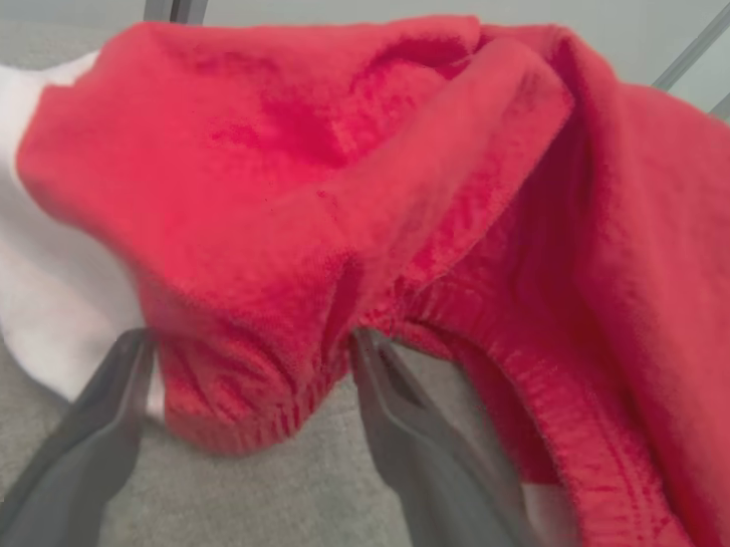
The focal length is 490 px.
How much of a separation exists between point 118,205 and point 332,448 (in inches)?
3.20

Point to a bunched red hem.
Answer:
[251, 395]

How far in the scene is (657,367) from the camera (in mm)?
113

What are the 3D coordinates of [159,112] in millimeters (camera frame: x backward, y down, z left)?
(-91, -31, 39)

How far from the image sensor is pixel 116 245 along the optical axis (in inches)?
2.96

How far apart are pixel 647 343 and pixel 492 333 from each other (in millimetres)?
33

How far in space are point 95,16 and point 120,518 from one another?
52.6 cm

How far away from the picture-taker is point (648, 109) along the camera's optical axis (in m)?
0.127

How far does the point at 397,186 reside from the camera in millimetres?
93

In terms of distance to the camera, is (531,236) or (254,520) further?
(531,236)

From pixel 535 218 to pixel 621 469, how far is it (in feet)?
0.189

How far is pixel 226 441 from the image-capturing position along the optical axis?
10.3cm

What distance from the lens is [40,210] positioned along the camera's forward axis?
7.7cm

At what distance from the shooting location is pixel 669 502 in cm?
11.8

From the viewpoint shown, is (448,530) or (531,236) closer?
(448,530)

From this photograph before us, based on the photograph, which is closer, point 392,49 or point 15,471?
point 15,471

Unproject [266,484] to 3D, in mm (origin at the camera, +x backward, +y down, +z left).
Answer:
(-113, 48, 22)

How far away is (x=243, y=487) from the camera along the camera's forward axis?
10.9cm
